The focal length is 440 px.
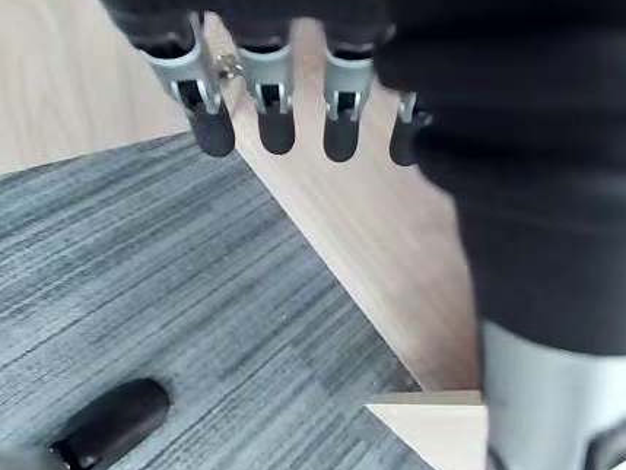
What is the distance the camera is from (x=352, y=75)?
0.137 metres

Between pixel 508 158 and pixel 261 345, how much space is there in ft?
1.829

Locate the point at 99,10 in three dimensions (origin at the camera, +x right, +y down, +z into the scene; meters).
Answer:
(-0.153, -0.162, 0.327)

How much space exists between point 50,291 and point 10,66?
0.881ft

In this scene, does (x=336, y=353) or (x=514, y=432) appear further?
(x=336, y=353)

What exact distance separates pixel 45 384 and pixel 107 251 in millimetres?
156

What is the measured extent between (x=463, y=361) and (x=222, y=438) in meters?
0.333

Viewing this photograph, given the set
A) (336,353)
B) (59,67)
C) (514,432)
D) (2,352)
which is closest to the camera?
(514,432)

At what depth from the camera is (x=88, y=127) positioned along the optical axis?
1.528 feet

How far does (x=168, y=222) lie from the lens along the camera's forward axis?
585mm

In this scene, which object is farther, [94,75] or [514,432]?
[94,75]

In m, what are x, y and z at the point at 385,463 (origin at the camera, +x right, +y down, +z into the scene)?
(0.098, 0.305, 0.589)

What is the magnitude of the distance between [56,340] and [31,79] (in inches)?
11.24

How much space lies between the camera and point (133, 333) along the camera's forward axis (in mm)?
533

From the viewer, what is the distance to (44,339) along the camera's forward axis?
503 millimetres

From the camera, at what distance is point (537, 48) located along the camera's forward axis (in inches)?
1.69

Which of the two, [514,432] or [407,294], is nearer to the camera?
[514,432]

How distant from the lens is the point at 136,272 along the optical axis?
1.816 feet

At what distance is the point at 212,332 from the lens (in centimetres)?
56.2

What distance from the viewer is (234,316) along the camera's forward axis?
0.578 meters

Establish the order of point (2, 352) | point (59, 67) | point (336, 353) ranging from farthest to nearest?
1. point (336, 353)
2. point (2, 352)
3. point (59, 67)

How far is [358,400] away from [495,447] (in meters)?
0.567

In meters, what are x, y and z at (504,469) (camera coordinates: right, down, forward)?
(0.030, 0.037, 0.069)
